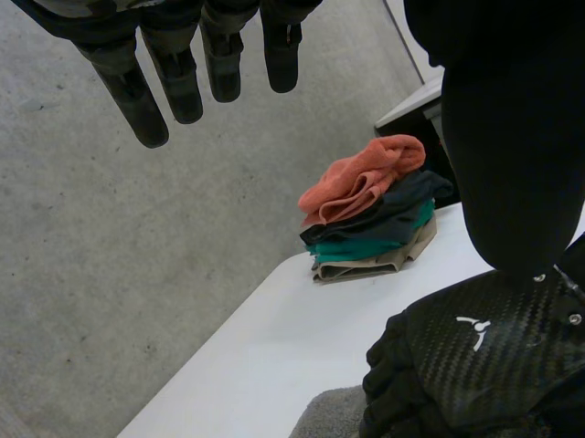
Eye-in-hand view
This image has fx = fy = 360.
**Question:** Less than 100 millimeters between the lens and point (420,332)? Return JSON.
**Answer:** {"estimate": false}

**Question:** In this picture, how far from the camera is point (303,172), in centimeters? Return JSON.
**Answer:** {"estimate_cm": 121}

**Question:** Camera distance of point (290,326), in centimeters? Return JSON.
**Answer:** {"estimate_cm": 62}

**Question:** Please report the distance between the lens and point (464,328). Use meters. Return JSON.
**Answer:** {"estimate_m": 0.19}

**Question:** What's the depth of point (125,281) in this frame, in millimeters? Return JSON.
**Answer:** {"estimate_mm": 691}

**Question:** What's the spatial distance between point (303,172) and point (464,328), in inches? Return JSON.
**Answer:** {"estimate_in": 41}

